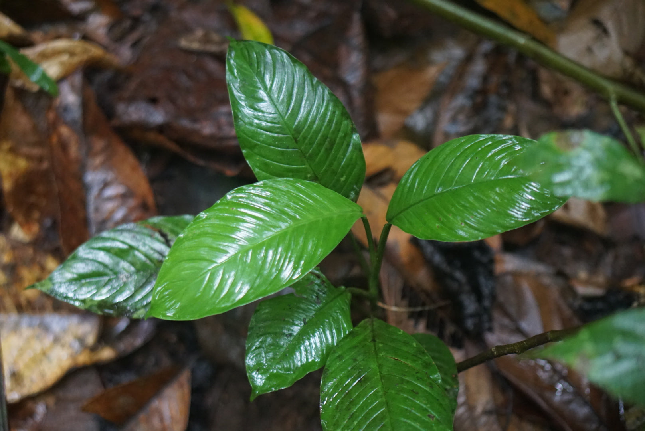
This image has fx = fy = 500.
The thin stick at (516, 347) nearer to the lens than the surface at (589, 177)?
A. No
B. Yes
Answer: A. No
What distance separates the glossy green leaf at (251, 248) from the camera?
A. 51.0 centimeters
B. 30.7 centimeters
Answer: B. 30.7 centimeters
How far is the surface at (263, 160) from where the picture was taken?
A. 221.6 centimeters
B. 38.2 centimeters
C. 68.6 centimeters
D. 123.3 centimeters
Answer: B. 38.2 centimeters
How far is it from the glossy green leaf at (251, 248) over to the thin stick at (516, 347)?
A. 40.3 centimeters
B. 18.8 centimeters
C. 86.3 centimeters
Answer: B. 18.8 centimeters
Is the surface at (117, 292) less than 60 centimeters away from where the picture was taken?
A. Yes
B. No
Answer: A. Yes
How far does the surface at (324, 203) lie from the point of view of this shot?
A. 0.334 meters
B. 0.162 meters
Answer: A. 0.334 meters
